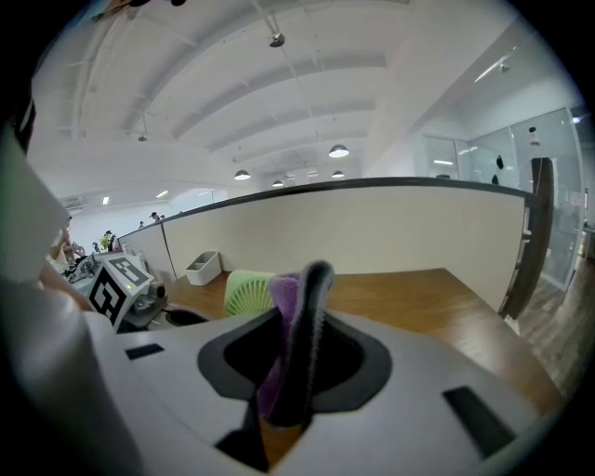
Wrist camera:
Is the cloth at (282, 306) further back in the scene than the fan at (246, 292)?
No
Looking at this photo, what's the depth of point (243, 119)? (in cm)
306.0 centimetres
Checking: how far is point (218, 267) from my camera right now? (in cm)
52.0 centimetres
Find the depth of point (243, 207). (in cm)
45.4 centimetres
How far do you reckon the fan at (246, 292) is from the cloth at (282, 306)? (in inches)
3.4 inches
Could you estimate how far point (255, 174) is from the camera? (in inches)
233.4 inches
